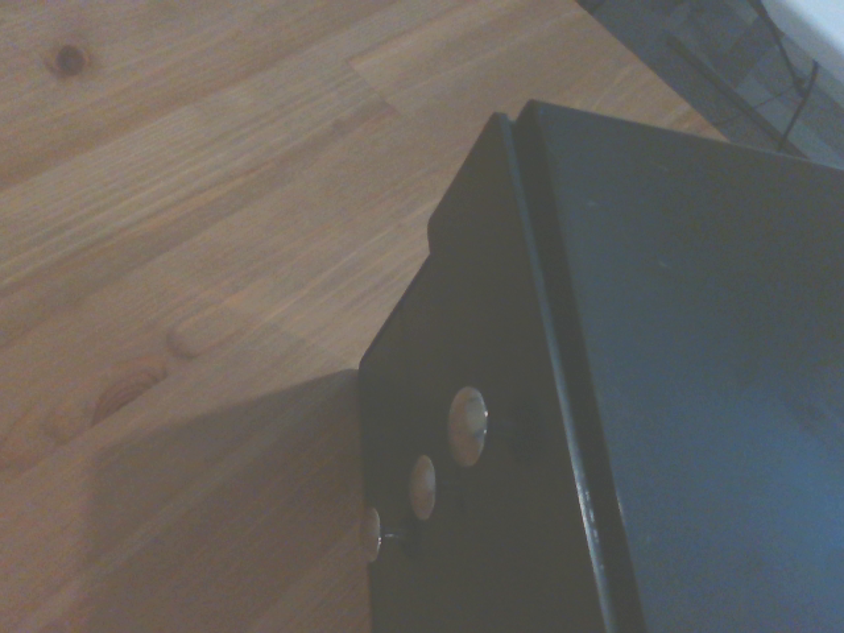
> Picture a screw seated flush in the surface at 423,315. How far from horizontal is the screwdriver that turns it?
~3°.
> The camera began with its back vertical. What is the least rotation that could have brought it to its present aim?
~54°.
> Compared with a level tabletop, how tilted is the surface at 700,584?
~3°.
